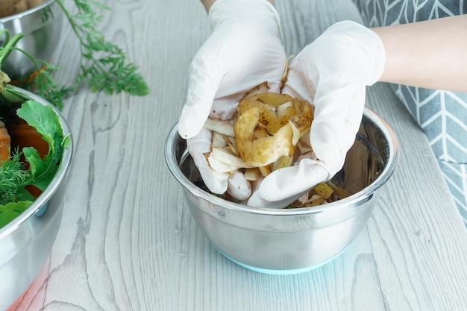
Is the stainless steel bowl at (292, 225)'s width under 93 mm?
no
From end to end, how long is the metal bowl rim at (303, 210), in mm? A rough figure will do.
~193 mm
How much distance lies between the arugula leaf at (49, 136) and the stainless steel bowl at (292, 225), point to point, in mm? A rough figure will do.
~251 mm
